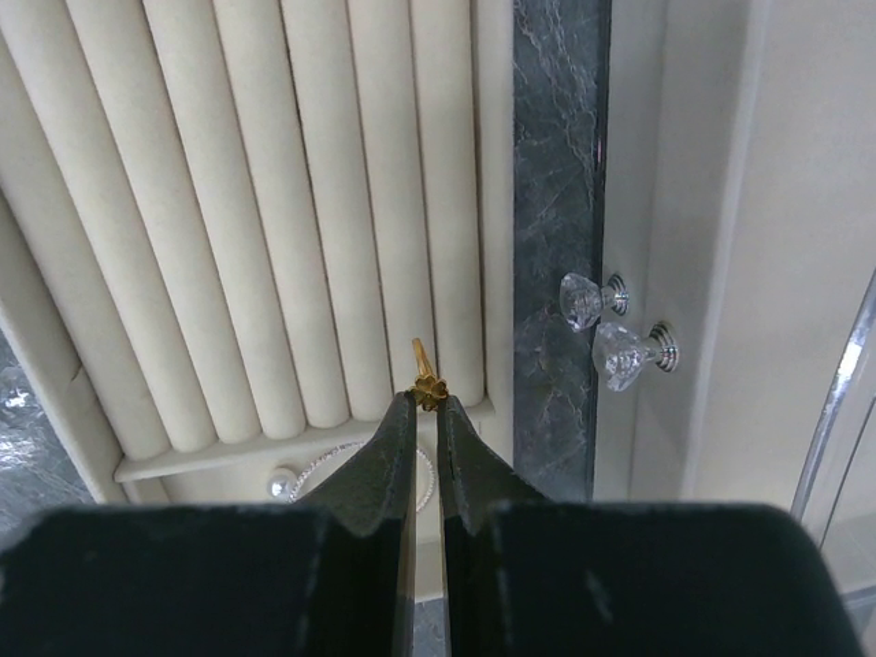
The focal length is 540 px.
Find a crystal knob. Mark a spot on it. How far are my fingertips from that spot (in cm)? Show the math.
Where the fingertips would meet: at (428, 404), depth ≈ 14.9 cm
Crystal knob: at (622, 352), depth ≈ 13.9 cm
Forward = object depth - fingertip depth = 13.9 - 14.9 = -1.0 cm
Right of the fingertips ≈ 5.0 cm
Down from the fingertips ≈ -1.5 cm
Distance = √(forward² + right² + down²) = √((-1.0)² + 5.0² + (-1.5)²) = 5.3 cm
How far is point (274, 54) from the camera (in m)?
0.129
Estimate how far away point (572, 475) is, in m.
0.238
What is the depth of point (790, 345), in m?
0.165
